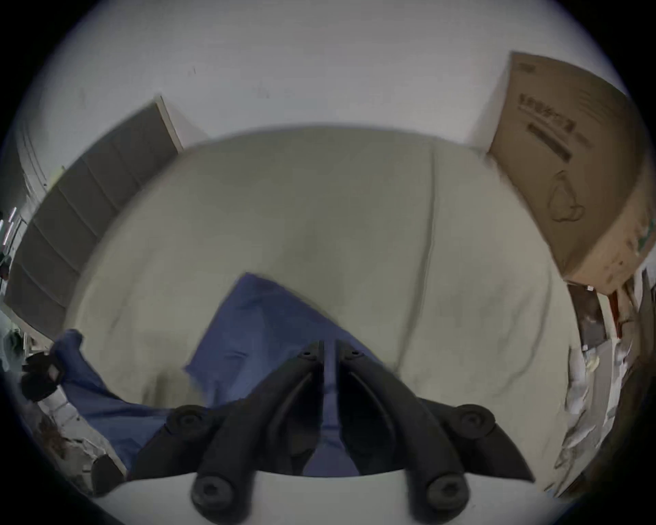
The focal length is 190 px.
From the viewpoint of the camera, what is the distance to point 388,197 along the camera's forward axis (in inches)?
12.98

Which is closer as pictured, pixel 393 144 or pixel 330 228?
pixel 330 228

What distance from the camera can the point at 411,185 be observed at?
1.149 feet

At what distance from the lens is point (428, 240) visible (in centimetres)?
27.1

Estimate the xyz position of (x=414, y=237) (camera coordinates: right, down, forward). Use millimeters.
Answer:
(133, -39, 276)

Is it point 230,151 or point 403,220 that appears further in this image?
point 230,151

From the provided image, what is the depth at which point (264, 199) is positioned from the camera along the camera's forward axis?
13.47 inches

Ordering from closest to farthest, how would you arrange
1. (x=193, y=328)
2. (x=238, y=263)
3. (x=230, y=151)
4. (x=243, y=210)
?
(x=193, y=328), (x=238, y=263), (x=243, y=210), (x=230, y=151)

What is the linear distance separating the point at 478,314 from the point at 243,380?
11.92 inches

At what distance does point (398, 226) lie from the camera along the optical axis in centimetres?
28.8

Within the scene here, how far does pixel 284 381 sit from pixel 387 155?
1.673 feet

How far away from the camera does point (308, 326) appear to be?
0.210m

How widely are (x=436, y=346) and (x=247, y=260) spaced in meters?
0.272

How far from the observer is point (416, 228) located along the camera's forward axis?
0.286 meters

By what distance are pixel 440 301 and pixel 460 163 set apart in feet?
1.498

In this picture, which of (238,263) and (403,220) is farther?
(403,220)

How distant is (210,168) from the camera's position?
456 millimetres

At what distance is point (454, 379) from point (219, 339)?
0.283m

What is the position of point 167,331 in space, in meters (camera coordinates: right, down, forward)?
(-0.232, 0.099, 0.207)

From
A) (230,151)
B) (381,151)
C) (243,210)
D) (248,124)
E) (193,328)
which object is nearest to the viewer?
(193,328)

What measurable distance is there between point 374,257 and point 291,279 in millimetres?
115

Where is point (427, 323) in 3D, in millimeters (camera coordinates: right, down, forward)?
(119, 72, 204)

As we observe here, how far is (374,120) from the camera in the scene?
588mm
